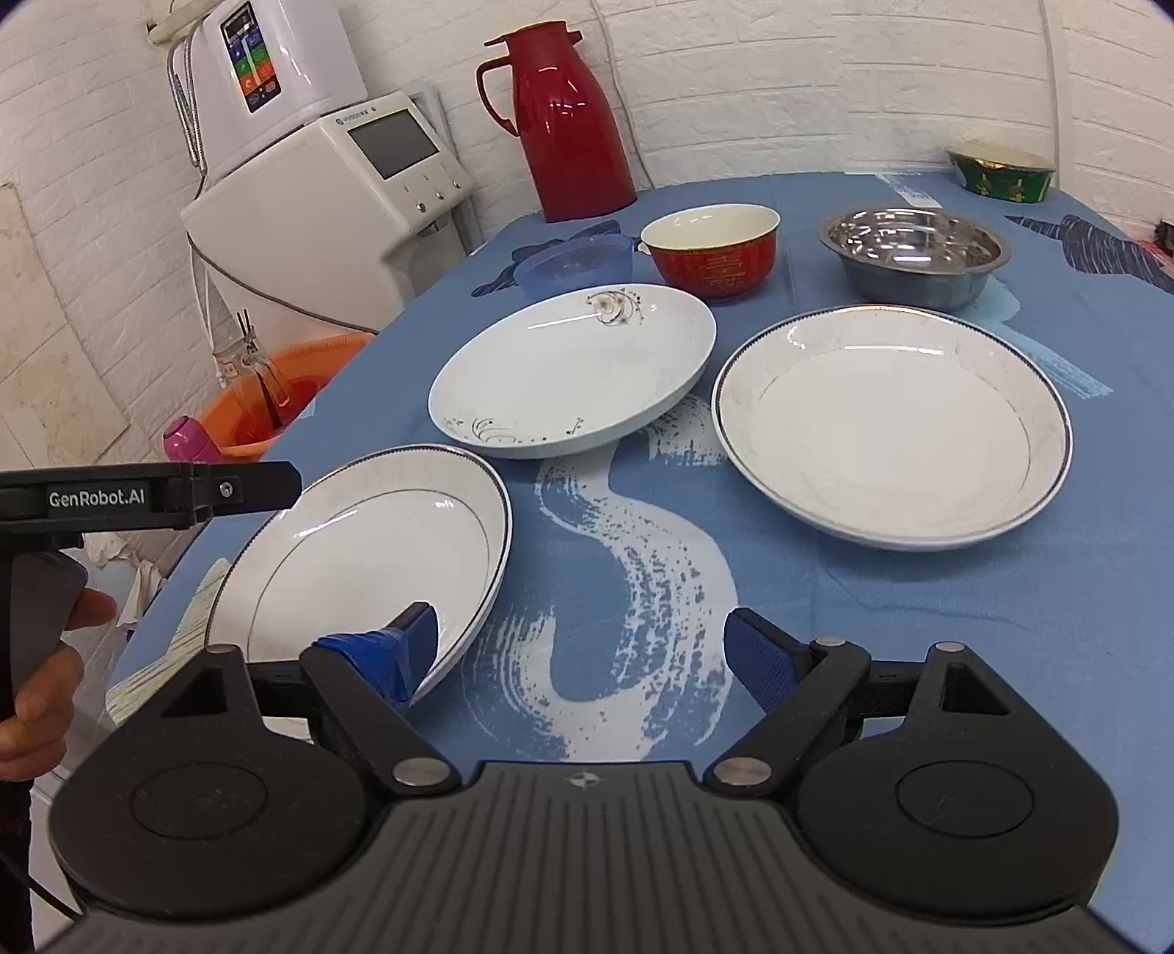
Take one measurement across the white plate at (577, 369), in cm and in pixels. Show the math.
Actual span: about 17.8 cm
Edge pixels: (432, 419), (714, 325)
Span in pixels = sqrt((714 - 432)^2 + (419 - 325)^2) = 297 px
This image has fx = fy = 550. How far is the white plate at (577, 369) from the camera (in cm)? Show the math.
Distance = focal length * actual span / span in pixels = 550 * 17.8 / 297 = 33.0 cm
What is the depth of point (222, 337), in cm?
89.0
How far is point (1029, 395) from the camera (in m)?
0.20
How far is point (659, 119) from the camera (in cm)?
68.3
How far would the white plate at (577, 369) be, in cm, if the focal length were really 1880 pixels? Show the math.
Distance = focal length * actual span / span in pixels = 1880 * 17.8 / 297 = 112.7 cm
